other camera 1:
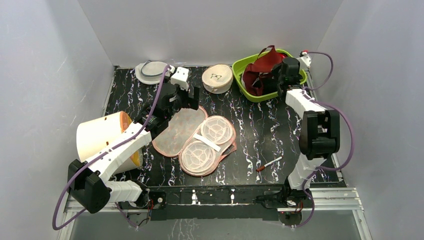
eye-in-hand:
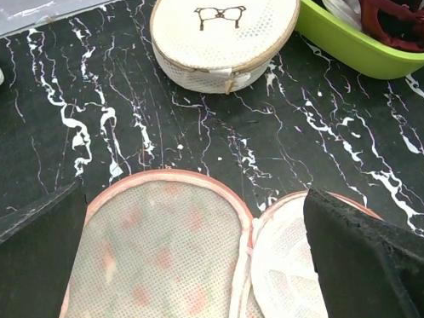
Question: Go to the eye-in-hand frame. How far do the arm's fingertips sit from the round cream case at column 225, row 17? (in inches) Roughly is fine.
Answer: 11 inches.

